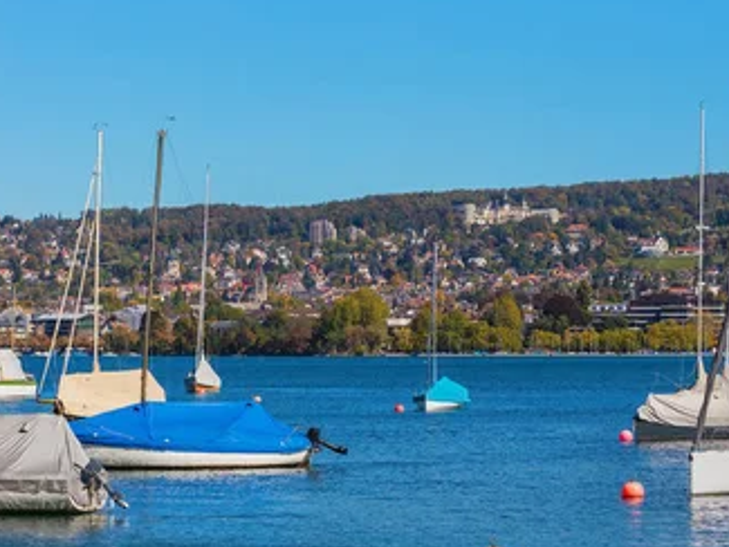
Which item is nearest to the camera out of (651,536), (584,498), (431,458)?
(651,536)

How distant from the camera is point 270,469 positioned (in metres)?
55.0

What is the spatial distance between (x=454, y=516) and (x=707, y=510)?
604 centimetres

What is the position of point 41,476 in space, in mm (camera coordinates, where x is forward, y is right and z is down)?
(41794, -7192, 4520)

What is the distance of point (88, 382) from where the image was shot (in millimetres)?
65205

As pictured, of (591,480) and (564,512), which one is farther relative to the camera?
(591,480)

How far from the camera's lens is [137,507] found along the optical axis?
45.5 m

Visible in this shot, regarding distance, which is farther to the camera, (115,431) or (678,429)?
(678,429)

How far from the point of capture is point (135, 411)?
5326 cm

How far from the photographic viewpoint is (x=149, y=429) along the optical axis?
52.8 meters

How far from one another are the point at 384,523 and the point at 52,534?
798 centimetres

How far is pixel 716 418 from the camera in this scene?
63782 mm

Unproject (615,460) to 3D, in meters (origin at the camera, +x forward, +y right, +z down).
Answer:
(62.62, 8.39, 6.26)

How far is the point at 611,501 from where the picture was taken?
160 ft

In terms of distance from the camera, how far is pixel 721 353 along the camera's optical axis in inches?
2048

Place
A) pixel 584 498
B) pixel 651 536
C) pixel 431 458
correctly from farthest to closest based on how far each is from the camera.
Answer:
pixel 431 458, pixel 584 498, pixel 651 536

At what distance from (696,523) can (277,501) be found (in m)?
11.2

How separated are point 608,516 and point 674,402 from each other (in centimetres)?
2327

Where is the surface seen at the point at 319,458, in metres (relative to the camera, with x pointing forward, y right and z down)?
(62.57, -1.50, 6.17)

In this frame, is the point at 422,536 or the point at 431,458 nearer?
the point at 422,536

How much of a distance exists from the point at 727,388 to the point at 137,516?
89.2ft

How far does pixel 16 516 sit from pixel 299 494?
31.2 ft

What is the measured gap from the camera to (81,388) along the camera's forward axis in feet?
213
